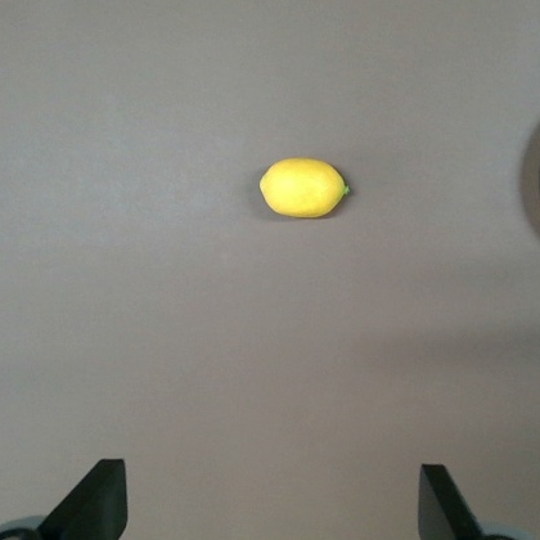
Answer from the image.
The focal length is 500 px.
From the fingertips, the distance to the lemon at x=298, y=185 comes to 39 centimeters.
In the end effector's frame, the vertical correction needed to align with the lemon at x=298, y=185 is 15 centimeters up.
